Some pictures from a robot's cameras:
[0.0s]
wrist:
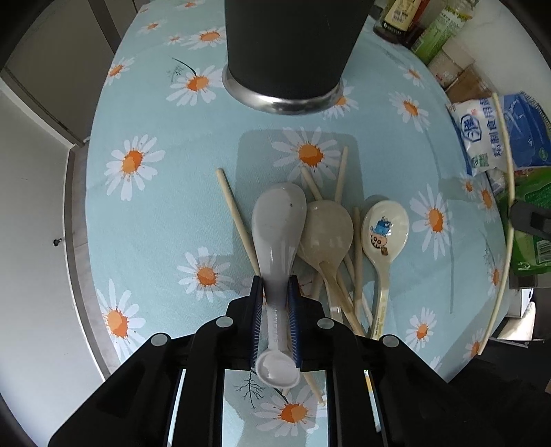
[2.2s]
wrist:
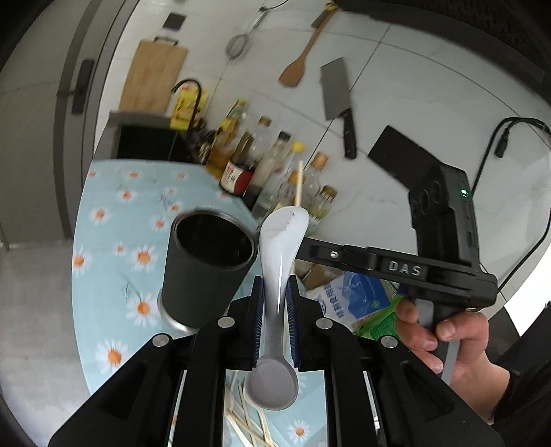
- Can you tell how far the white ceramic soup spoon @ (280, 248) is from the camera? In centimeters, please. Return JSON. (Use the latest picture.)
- {"answer_cm": 11.8}
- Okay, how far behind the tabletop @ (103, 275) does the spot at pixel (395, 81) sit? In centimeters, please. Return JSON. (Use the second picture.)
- {"answer_cm": 6.7}
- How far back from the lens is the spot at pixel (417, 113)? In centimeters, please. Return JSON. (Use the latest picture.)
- {"answer_cm": 31.4}
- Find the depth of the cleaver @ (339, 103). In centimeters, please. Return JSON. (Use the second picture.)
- {"answer_cm": 43.4}
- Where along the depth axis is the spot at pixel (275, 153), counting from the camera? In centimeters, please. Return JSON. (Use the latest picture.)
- {"answer_cm": 54.3}
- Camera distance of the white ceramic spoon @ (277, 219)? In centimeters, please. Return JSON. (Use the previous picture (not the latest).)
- {"answer_cm": 12.3}
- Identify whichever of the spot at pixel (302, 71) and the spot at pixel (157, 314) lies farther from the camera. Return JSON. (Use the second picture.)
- {"answer": "spot at pixel (302, 71)"}
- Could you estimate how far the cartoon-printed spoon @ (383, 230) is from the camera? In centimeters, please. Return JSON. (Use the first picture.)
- {"answer_cm": 14.6}
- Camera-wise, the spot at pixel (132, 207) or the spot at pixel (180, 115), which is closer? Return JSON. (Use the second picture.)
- {"answer": "spot at pixel (132, 207)"}
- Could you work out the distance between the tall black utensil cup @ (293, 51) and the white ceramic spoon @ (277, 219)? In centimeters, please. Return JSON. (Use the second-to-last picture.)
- {"answer_cm": 11.4}
